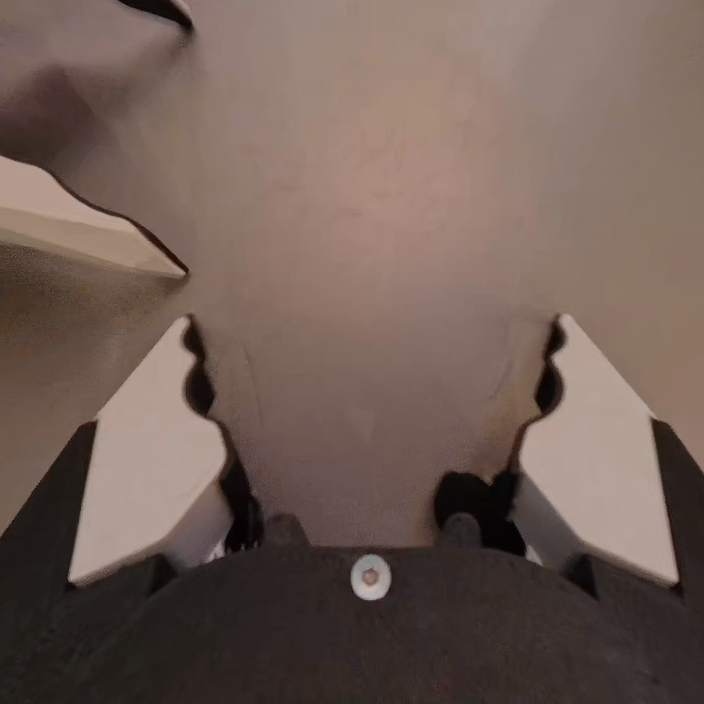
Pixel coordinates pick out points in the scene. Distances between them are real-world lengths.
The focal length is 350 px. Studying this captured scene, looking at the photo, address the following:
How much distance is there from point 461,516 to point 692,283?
155 mm

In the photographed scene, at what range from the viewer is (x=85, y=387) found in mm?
149

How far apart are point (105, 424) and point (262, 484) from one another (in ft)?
0.227

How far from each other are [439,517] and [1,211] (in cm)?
17.1

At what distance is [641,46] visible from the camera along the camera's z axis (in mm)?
149

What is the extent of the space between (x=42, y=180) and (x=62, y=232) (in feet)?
0.051

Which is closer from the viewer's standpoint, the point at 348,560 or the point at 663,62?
the point at 348,560

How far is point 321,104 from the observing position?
158 mm

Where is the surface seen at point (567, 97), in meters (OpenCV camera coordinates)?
(0.101, -0.118, 0.149)

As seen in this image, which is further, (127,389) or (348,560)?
(127,389)

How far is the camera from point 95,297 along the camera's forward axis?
0.503ft

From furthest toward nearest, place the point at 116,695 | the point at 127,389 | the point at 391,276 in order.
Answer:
the point at 391,276, the point at 127,389, the point at 116,695

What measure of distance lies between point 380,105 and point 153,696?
7.63 inches

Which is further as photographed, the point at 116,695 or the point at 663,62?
the point at 663,62

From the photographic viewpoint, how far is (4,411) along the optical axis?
5.89 inches

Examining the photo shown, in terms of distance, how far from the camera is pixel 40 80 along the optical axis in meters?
0.169

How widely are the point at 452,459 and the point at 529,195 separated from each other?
11.8 cm

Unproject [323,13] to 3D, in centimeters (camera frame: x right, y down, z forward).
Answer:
(-1.3, -16.5, 16.4)

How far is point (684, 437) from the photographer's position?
5.01 inches

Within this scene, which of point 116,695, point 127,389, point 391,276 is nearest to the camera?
point 116,695

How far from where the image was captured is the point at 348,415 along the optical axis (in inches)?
5.49

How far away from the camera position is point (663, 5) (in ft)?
0.493

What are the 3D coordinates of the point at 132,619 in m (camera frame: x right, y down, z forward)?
(-0.028, 0.035, 0.049)
